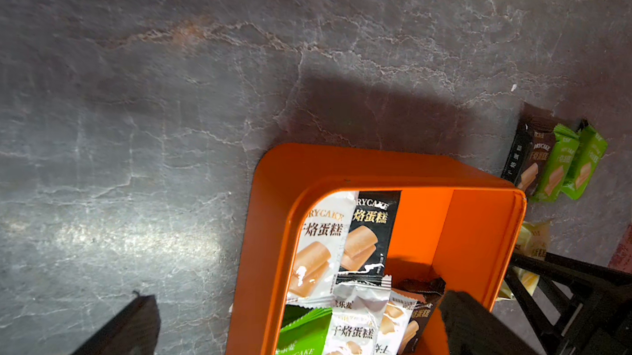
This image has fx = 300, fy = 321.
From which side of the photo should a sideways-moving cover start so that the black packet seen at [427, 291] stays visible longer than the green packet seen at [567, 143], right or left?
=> right
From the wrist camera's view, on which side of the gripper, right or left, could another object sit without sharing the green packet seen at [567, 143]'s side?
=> left
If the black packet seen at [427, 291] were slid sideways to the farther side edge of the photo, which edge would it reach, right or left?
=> left
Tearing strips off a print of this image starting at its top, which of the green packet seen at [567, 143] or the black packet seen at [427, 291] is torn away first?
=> the green packet
